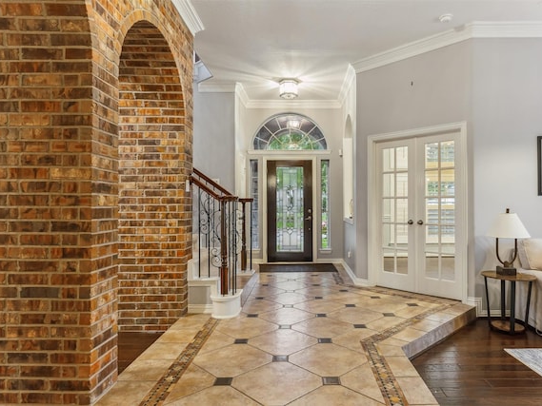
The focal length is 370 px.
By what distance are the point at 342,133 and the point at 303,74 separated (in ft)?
5.09

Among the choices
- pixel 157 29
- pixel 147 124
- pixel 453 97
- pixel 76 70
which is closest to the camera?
pixel 76 70

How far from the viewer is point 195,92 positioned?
5991 mm

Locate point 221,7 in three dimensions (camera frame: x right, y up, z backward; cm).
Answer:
(-48, 191, -355)

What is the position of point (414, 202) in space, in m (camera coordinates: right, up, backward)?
(1.74, 0.01, -4.42)

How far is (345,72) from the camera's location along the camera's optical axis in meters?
5.30

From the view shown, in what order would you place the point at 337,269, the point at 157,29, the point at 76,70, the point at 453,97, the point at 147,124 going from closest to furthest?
the point at 76,70
the point at 157,29
the point at 147,124
the point at 453,97
the point at 337,269

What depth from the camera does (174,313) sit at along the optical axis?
11.0 feet

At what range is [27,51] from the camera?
1934 mm

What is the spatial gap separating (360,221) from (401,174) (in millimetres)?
818

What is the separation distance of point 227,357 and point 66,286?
1223mm

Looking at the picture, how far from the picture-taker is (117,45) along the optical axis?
2.20 metres

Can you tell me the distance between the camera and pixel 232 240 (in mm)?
4058

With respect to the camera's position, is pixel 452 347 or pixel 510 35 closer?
pixel 452 347

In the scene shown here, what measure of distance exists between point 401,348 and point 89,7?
3.00 meters

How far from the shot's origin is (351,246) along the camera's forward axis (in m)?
5.68

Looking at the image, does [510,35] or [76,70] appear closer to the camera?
[76,70]

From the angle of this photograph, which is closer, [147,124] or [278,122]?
[147,124]

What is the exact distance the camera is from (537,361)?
284 centimetres

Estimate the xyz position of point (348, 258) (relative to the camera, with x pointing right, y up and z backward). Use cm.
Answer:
(127, -91, -602)

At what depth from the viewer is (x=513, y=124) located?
12.7 feet

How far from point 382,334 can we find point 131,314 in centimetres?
223

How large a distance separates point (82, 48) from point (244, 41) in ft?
8.87
